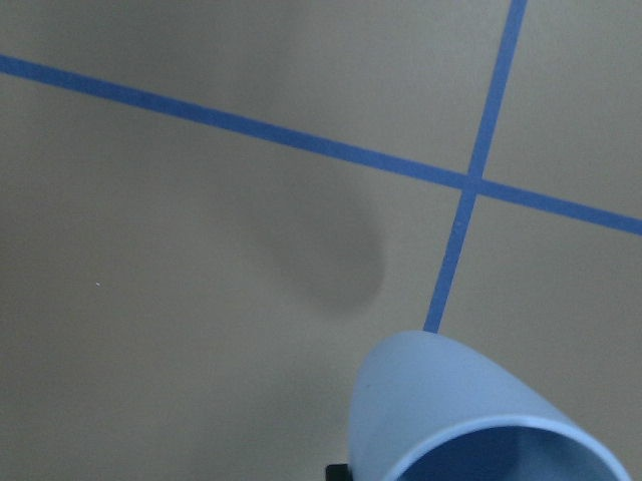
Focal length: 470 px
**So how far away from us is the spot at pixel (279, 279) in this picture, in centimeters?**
28.7

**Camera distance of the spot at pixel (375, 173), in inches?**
11.2

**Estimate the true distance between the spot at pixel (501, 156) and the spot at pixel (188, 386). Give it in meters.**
0.241

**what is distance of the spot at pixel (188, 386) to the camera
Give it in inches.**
11.4

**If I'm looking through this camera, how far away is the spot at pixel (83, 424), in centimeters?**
28.7

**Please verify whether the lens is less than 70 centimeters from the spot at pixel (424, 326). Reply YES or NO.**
YES

